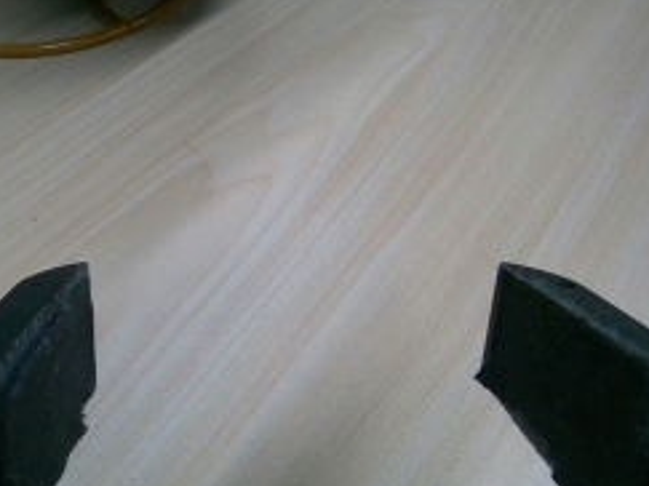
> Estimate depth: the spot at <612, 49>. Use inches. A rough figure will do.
11 inches.
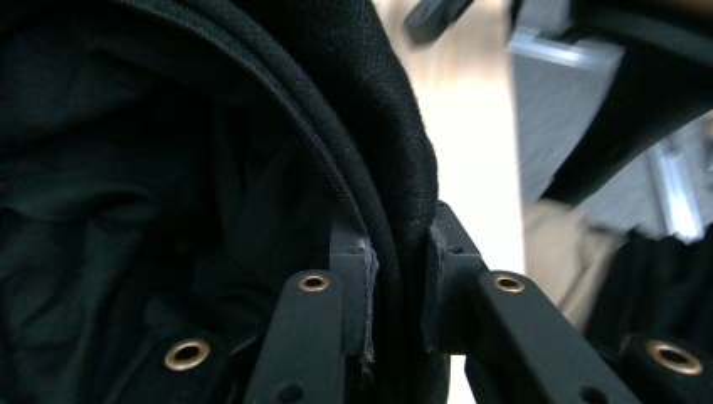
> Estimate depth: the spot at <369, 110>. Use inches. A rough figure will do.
3 inches.
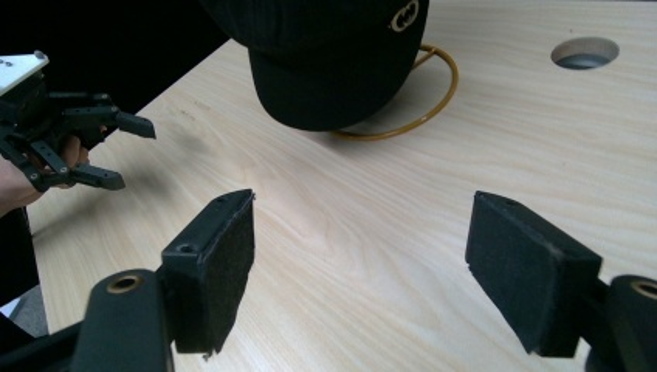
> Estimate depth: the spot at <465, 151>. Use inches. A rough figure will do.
11 inches.
